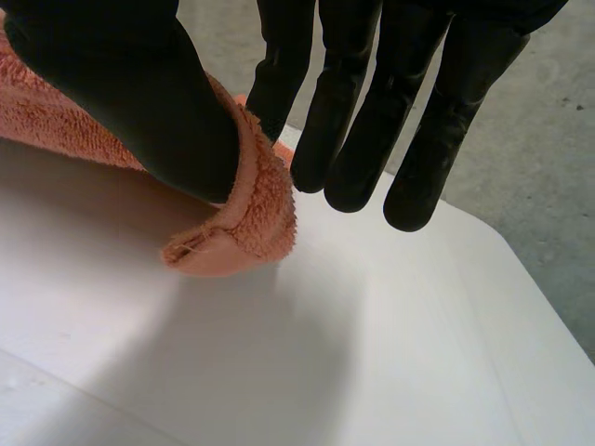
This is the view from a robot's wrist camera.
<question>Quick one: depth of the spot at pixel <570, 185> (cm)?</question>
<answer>Approximately 56.4 centimeters.</answer>
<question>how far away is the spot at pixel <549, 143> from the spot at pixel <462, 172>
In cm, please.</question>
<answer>Approximately 12.8 centimeters.</answer>
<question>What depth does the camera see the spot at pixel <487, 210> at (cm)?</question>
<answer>Approximately 60.8 centimeters.</answer>
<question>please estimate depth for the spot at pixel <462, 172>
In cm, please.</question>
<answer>Approximately 59.3 centimeters.</answer>
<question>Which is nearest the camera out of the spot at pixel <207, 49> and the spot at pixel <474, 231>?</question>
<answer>The spot at pixel <474, 231>.</answer>
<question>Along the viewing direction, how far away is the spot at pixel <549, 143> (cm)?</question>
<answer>Approximately 54.9 centimeters.</answer>
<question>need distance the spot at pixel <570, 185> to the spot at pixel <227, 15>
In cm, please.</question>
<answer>Approximately 60.2 centimeters.</answer>
